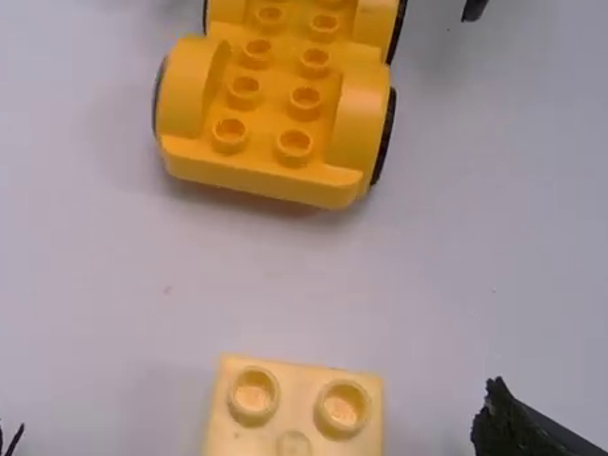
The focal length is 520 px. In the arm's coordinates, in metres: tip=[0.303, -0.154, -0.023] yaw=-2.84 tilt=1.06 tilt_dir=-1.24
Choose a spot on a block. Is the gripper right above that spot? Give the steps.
Block: at (293, 447)
Spot straight below the gripper: (233, 422)
Gap right in the picture ≈ 0.011 m
Gap up in the picture ≈ -0.005 m
Picture right, in the arm's axes = (cos(yaw), sin(yaw)) = (cos(-2.84), sin(-2.84)) = (-0.955, -0.297)
Picture up, in the arm's axes = (-sin(yaw), cos(yaw)) = (0.297, -0.955)
Move = gap right × picture right + gap up × picture up = 0.011 × (-0.955, -0.297) + (-0.005) × (0.297, -0.955) = (-0.012, 0.002) m
New position = tip + move = (0.303, -0.154) + (-0.012, 0.002) = (0.291, -0.152) m
Distance to move = √((-0.012)² + 0.002²) = 0.012 m
Lined up (within 0.02 m)? 0.012 < 0.02, so yes
